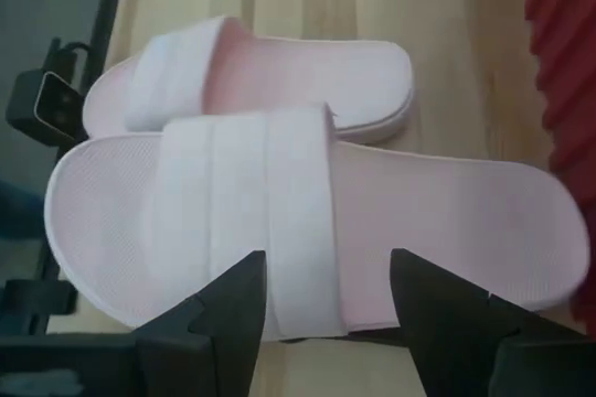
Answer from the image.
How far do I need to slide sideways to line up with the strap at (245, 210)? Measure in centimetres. left 3.1 centimetres
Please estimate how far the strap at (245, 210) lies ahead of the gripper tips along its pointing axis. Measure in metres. 0.034 metres
